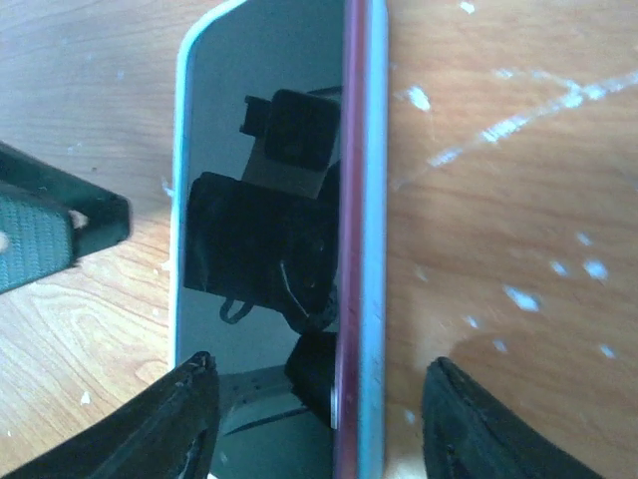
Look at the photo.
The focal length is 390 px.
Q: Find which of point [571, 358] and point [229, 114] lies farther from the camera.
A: point [229, 114]
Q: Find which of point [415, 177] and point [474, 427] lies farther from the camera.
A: point [415, 177]
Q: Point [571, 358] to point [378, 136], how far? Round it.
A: approx. 7 centimeters
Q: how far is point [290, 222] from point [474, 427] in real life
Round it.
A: approx. 7 centimeters
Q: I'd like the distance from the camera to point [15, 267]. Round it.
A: approx. 10 centimeters
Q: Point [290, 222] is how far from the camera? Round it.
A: approx. 12 centimeters
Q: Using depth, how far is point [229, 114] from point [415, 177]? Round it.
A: approx. 7 centimeters
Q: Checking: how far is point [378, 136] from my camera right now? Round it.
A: approx. 10 centimeters
